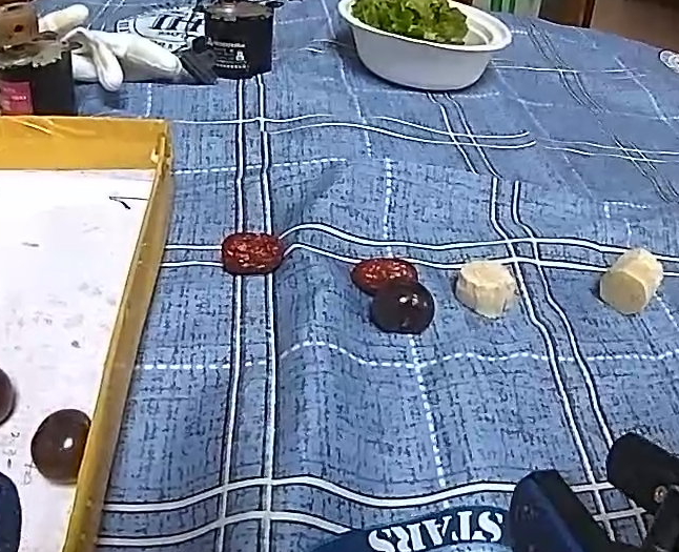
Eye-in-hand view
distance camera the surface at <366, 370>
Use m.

0.280 m

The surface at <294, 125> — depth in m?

0.444 m

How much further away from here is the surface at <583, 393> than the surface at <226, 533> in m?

0.083 m

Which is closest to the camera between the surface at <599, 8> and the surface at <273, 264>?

the surface at <273, 264>

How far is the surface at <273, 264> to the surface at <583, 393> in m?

0.164 m

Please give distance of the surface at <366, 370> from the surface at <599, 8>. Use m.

4.438 m

